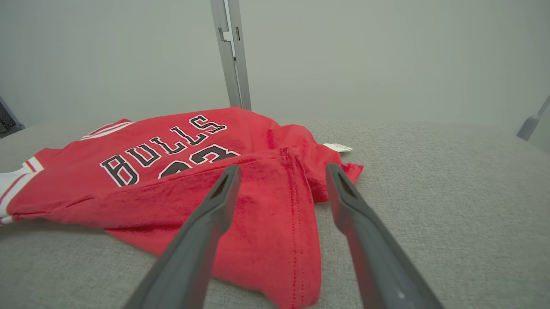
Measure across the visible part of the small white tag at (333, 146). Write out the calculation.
Physical size ~ 3.3 cm
Edge pixels: (324, 143), (348, 151)
Size in the image = sqrt((348 - 324)**2 + (151 - 143)**2) = 25 px
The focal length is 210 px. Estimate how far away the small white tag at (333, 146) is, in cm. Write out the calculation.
Depth = focal length * physical size / size in the image = 210 * 3.3 / 25 = 27.7 cm
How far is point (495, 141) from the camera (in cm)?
30.8
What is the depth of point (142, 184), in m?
0.189
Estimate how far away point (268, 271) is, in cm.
14.2
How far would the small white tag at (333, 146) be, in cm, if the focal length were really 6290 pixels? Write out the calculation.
Depth = focal length * physical size / size in the image = 6290 * 3.3 / 25 = 830.3 cm
